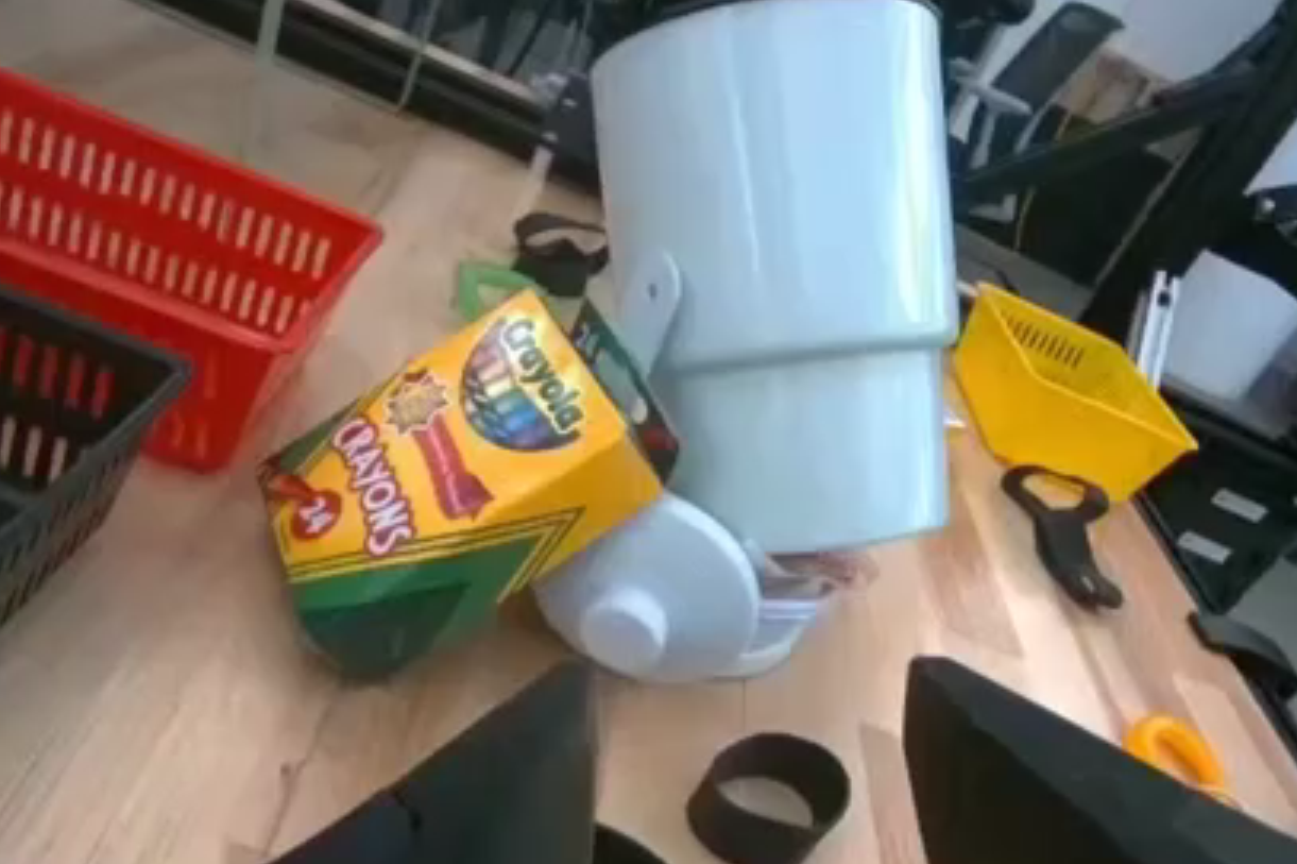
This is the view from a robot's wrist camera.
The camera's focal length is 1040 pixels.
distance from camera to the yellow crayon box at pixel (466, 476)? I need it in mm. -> 277 mm
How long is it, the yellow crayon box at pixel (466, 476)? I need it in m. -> 0.111 m
